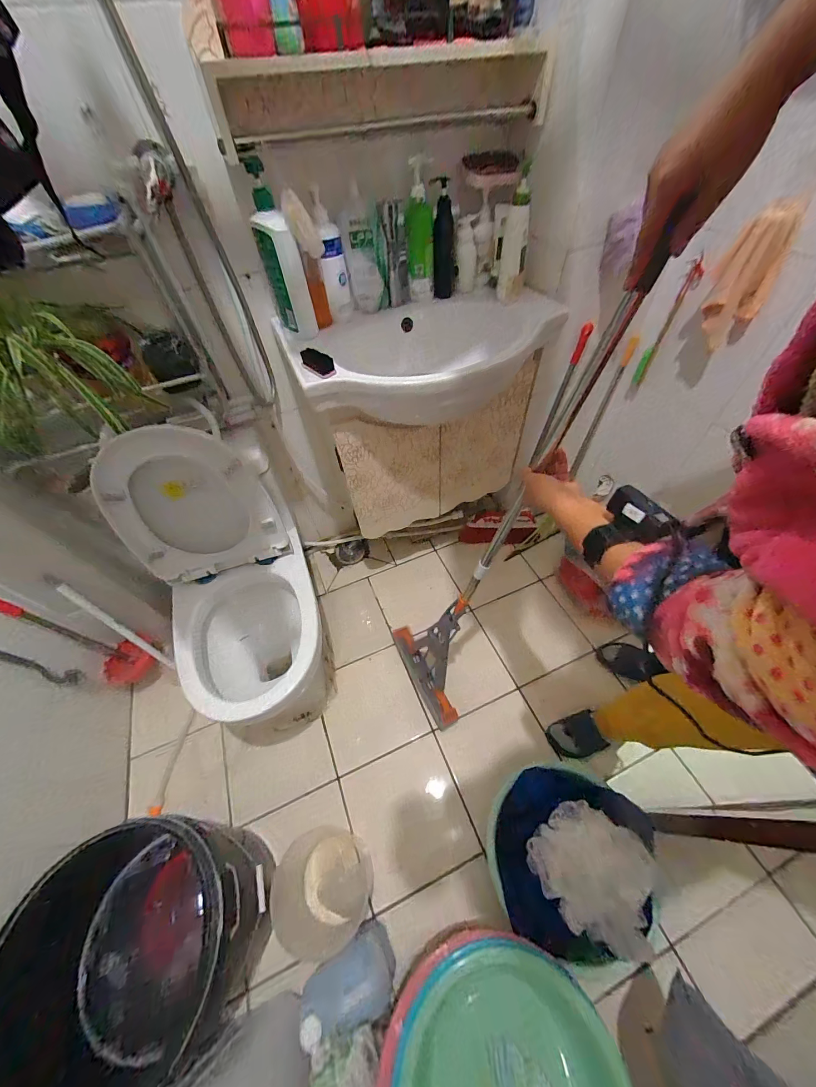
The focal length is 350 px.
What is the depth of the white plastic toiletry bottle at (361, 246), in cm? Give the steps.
Edges: (352, 180), (375, 313)
Physical size ≈ 30.9 cm
Apparent size = √((375 - 352)² + (313 - 180)²) = 135 px
Depth = focal length · physical size / apparent size = 350 · 30.9 / 135 = 80.1 cm
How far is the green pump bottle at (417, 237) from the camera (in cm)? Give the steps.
Edges: (417, 155), (420, 301)
Physical size ≈ 32.9 cm
Apparent size = √((420 - 417)² + (301 - 155)²) = 146 px
Depth = focal length · physical size / apparent size = 350 · 32.9 / 146 = 78.9 cm
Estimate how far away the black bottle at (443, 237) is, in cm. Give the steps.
Edges: (444, 176), (444, 299)
Physical size ≈ 28.8 cm
Apparent size = 299 - 176 = 123 px
Depth = focal length · physical size / apparent size = 350 · 28.8 / 123 = 82.0 cm
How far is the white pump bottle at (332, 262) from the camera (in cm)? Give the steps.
Edges: (316, 186), (343, 321)
Physical size ≈ 29.6 cm
Apparent size = √((343 - 316)² + (321 - 186)²) = 138 px
Depth = focal length · physical size / apparent size = 350 · 29.6 / 138 = 75.1 cm
